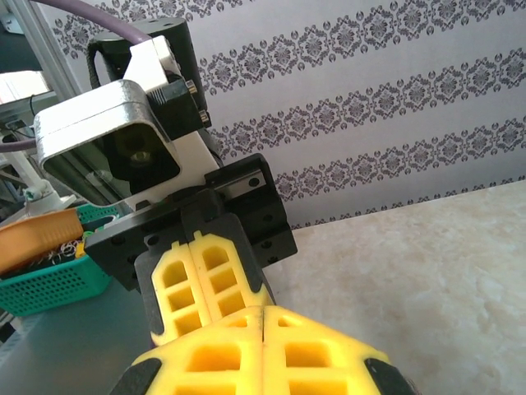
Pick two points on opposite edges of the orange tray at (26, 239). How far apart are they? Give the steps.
Real span ≈ 7.4 cm
Edges: (30, 218), (42, 254)
Span in the image = √((42 − 30)² + (254 − 218)²) = 38 px
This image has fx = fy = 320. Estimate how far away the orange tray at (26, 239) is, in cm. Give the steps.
Distance from the camera = focal length × real span / span in the image = 320 × 7.4 / 38 = 62.3 cm
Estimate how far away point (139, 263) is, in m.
0.148
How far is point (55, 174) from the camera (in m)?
0.116
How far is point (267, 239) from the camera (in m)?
0.191
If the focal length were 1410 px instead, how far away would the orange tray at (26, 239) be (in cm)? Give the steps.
Distance from the camera = focal length × real span / span in the image = 1410 × 7.4 / 38 = 274.6 cm
